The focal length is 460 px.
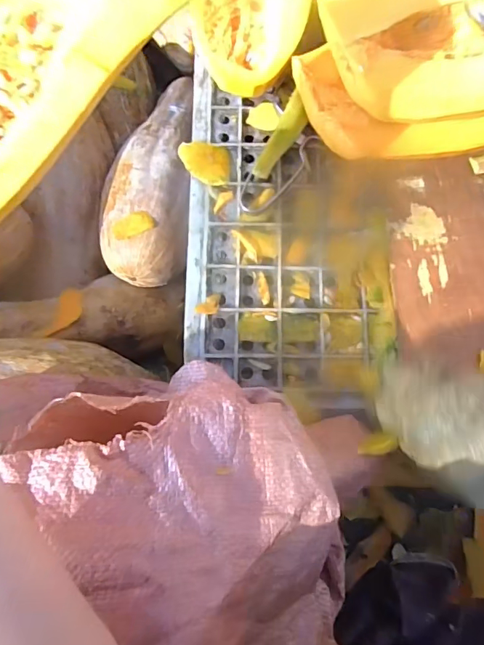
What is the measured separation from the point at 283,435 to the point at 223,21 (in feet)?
1.269

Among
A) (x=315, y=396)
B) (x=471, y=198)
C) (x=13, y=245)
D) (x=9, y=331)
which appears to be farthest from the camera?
(x=13, y=245)

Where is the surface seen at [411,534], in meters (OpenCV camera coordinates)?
(0.242, 0.304, 0.625)

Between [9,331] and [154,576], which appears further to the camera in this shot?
[9,331]

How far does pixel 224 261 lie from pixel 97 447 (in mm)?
225

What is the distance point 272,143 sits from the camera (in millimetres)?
447

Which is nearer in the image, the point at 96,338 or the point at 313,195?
the point at 313,195

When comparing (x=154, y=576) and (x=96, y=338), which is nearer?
(x=154, y=576)

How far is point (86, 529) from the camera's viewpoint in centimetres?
24.6

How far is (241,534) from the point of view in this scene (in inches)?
9.95

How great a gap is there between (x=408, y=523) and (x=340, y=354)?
0.371 meters

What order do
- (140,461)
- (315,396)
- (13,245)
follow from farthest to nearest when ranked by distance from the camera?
(13,245)
(315,396)
(140,461)

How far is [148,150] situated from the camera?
22.16 inches

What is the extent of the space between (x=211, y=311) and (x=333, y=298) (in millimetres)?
115

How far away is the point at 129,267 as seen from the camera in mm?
535

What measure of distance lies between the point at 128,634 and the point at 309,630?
133 mm

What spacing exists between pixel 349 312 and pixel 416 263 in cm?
7.7

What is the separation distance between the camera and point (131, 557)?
0.240 m

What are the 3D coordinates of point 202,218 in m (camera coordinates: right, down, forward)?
(-0.038, -0.100, 0.450)

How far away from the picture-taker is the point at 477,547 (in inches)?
22.69

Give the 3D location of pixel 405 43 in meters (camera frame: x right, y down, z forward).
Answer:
(0.134, -0.227, 0.383)

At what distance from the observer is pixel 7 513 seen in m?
0.182

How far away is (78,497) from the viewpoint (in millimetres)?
254
